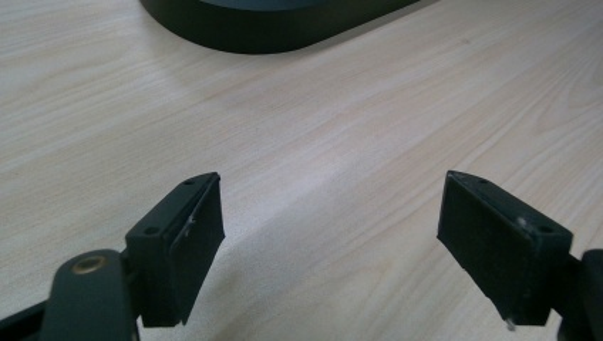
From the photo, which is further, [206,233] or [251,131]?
[251,131]

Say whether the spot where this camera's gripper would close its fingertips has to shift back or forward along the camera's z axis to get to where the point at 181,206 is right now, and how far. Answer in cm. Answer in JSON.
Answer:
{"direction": "back", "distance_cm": 3.9}

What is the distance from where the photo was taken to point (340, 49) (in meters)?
0.199

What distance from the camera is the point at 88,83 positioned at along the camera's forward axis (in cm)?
15.9

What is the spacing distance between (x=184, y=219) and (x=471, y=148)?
0.544 ft

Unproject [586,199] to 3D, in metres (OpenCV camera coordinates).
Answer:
(0.160, 0.016, 0.173)

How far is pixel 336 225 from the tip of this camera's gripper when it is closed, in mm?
36

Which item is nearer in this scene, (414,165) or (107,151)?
(107,151)

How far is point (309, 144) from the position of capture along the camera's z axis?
6.39 inches

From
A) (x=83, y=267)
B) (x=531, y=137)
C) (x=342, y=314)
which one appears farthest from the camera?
(x=531, y=137)

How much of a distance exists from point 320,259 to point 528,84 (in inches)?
7.63

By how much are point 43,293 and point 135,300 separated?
84 millimetres

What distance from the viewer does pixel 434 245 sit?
14.7 cm

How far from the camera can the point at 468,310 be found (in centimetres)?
13.5

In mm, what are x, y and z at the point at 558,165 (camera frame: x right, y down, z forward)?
(152, -3, 181)

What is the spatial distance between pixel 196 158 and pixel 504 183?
6.46 inches

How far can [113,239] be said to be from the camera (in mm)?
127

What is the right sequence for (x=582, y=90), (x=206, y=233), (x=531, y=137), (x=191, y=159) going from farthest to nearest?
(x=582, y=90) → (x=531, y=137) → (x=191, y=159) → (x=206, y=233)

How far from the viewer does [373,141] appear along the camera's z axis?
170 millimetres

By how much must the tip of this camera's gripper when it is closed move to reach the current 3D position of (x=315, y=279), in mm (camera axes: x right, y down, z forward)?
(-4, 39, 18)

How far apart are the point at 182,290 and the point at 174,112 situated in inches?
4.43

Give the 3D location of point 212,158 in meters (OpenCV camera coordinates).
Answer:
(-0.043, -0.006, 0.150)

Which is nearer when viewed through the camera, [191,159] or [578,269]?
[578,269]

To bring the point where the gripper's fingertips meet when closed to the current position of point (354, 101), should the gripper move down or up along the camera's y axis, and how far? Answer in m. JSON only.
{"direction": "up", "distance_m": 0.048}

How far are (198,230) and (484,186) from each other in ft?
0.257

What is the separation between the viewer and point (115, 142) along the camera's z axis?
14.6 centimetres

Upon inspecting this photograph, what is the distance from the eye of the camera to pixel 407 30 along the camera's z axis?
0.219 metres
